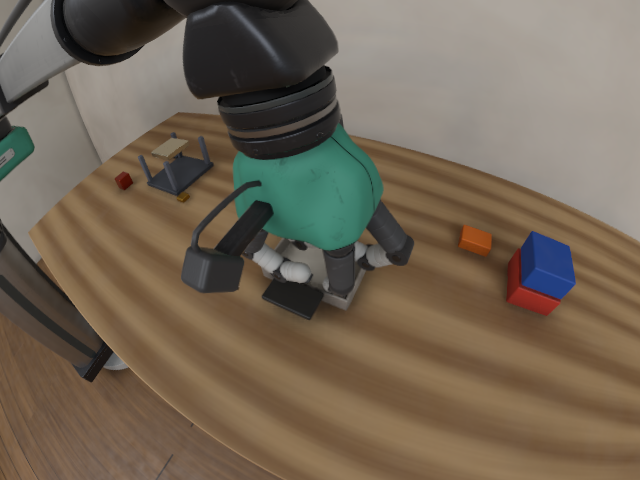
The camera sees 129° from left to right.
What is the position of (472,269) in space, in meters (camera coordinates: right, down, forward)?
(0.176, 0.034, 0.295)

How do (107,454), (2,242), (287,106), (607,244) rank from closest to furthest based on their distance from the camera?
(287,106) < (607,244) < (2,242) < (107,454)

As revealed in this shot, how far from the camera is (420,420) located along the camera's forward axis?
0.194 metres

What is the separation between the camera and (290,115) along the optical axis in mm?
110

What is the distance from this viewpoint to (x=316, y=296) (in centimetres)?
25.5

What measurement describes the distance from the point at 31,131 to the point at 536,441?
2.413 meters

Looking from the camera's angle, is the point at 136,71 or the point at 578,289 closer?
the point at 578,289

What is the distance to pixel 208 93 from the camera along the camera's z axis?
0.105m

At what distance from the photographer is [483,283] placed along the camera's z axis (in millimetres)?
282

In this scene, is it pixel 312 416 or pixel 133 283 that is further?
pixel 133 283

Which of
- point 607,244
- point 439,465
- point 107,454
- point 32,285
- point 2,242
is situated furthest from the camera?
point 107,454

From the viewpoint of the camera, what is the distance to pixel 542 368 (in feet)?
0.678

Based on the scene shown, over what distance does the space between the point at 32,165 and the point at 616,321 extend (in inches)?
100.30

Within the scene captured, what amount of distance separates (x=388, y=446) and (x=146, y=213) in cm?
42.8

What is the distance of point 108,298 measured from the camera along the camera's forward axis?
27.8cm

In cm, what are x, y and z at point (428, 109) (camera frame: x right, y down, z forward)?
(25.2, -30.3, 58.1)

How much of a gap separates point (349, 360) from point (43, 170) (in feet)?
7.305

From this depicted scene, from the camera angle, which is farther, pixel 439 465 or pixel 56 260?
pixel 56 260

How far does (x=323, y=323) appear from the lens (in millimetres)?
261

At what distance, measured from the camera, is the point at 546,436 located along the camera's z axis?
0.524 feet

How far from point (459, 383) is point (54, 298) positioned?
1.108 m

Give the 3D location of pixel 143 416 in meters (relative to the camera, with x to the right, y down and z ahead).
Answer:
(-0.694, 0.694, 0.818)

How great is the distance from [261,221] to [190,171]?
0.362 m
